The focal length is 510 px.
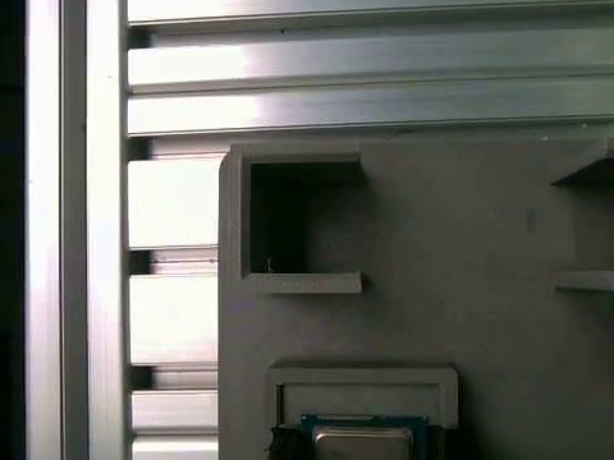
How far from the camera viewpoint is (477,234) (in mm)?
161

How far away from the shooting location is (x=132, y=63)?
184 millimetres

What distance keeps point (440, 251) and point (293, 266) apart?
0.05 meters

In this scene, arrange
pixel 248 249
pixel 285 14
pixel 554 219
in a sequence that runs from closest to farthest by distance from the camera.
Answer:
pixel 248 249
pixel 554 219
pixel 285 14

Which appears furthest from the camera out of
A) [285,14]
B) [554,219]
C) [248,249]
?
[285,14]

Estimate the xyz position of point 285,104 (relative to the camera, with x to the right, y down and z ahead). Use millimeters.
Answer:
(-7, -44, 178)

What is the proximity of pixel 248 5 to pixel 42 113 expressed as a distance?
82mm

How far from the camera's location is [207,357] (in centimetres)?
17.5

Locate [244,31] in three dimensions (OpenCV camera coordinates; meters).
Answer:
(-0.022, -0.071, 0.183)

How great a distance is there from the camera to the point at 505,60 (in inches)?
6.71

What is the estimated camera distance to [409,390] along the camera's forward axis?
0.15 meters

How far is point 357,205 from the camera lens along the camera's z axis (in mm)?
165

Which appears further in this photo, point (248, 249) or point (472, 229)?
point (472, 229)

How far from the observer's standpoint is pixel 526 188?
0.16 metres

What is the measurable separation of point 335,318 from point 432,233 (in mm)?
42

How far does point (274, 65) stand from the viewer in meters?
0.18

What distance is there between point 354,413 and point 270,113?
4.08 inches

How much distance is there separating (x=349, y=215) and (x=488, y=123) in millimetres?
57

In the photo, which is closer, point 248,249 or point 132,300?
point 248,249

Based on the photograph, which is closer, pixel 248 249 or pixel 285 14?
pixel 248 249

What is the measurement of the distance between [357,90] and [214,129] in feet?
0.17

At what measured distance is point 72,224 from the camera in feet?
0.60

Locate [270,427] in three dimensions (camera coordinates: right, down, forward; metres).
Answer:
(-0.011, 0.061, 0.154)
